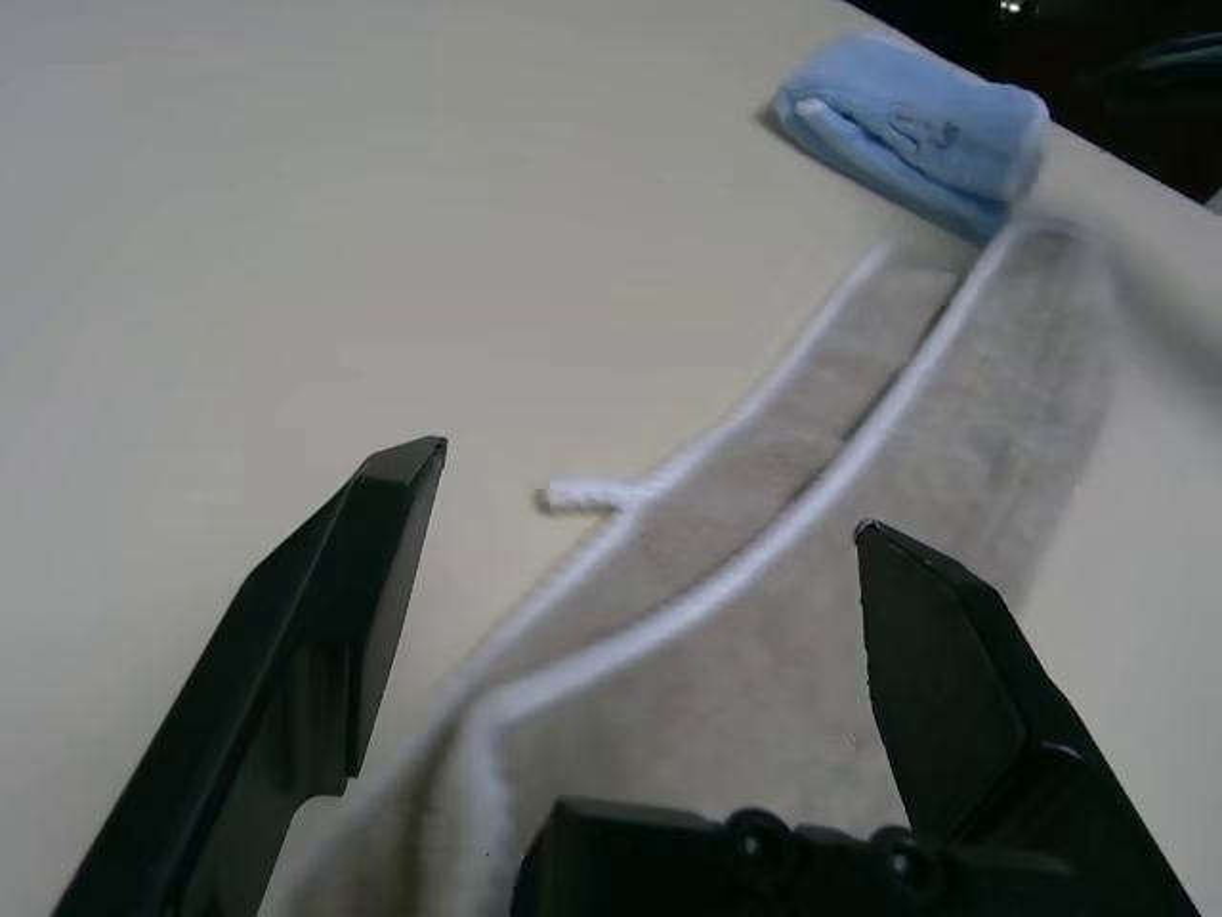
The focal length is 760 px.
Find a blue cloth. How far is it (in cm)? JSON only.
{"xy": [936, 138], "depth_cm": 41.0}
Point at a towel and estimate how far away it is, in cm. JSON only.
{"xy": [701, 688], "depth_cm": 22.7}
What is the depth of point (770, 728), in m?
0.225
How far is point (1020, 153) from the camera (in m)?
0.410
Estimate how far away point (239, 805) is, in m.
0.065
